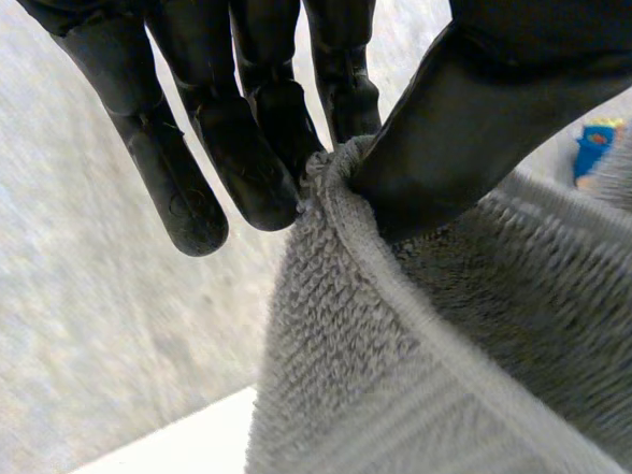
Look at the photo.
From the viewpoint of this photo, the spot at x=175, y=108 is 25.0 inches away.
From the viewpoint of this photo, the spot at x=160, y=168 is 4.9 inches away.
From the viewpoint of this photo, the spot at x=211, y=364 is 24.4 inches away.
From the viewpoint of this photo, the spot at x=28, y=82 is 21.3 inches away.
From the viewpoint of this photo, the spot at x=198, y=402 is 23.9 inches away.
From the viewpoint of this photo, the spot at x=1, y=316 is 19.7 inches away.
